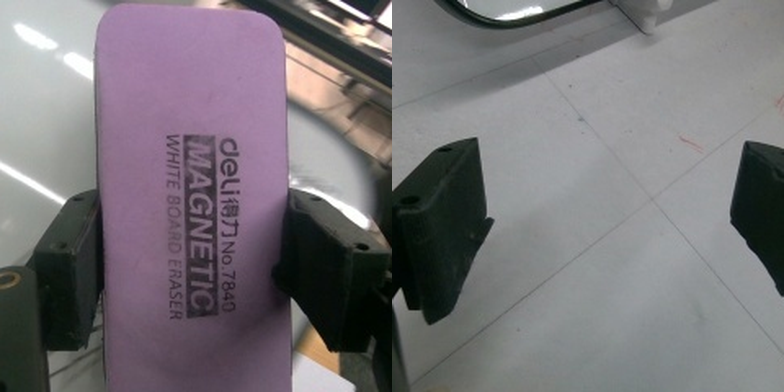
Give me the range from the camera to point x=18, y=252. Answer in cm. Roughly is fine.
31
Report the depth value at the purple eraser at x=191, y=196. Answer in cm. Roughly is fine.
9
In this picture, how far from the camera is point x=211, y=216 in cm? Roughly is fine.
9
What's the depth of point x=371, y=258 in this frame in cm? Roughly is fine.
7
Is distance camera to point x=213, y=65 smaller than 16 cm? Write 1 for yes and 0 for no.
1
